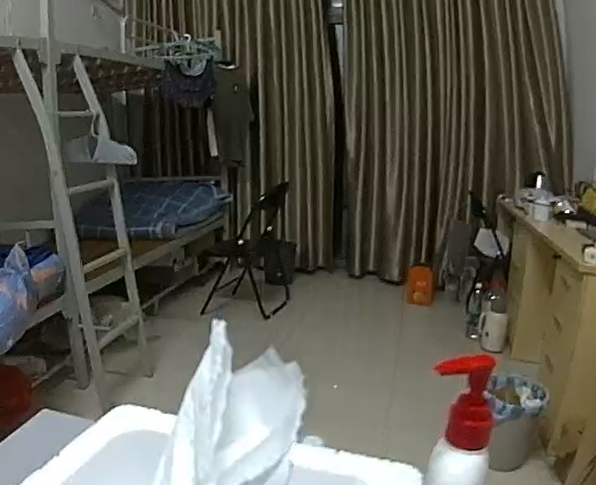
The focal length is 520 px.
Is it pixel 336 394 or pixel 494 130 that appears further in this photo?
pixel 494 130

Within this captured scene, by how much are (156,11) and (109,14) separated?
0.383 m

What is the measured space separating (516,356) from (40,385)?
235.8cm

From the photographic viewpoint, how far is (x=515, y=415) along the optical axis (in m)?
1.518

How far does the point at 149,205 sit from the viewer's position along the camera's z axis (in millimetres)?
3381

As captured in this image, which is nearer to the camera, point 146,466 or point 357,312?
point 146,466

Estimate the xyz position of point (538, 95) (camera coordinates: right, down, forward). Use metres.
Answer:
(1.736, -1.140, 3.323)

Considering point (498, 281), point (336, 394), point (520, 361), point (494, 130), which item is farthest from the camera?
point (494, 130)

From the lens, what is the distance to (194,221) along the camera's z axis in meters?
3.361

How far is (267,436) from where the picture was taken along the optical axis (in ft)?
0.403

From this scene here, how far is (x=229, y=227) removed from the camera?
13.137 ft

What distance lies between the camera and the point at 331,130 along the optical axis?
372.8cm

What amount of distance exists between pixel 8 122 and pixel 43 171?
1.448ft

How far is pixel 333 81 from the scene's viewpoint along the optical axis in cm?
372.4

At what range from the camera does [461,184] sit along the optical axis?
3.580 m

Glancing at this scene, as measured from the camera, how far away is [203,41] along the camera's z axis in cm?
357.8

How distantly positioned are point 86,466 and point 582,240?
2.277m

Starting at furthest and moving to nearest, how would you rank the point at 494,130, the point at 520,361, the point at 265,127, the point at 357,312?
the point at 265,127 → the point at 494,130 → the point at 357,312 → the point at 520,361

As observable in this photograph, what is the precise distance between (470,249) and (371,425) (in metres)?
1.698

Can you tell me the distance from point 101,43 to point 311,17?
1.605 metres

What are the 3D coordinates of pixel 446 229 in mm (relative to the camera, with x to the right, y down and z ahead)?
(1042, -128, 3520)

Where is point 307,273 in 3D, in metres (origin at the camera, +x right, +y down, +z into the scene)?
(0.070, 0.233, 3.963)

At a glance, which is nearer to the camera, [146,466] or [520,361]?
[146,466]
